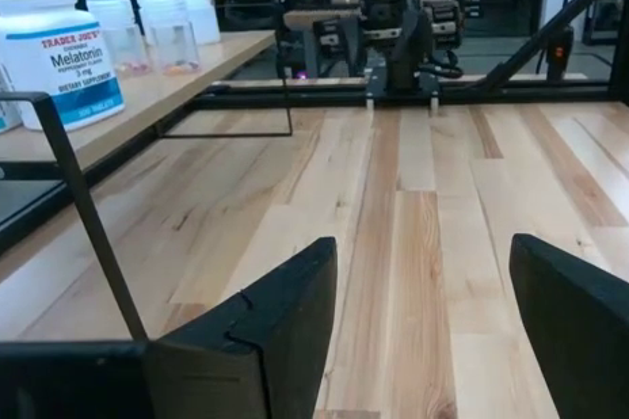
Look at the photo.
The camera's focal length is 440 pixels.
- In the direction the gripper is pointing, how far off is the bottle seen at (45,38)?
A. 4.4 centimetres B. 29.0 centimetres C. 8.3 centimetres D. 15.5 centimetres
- D
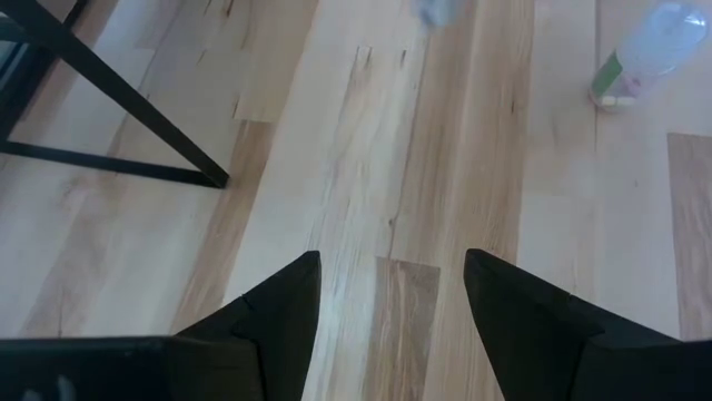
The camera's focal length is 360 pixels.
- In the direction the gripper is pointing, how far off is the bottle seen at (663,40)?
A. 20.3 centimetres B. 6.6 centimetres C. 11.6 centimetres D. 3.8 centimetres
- C
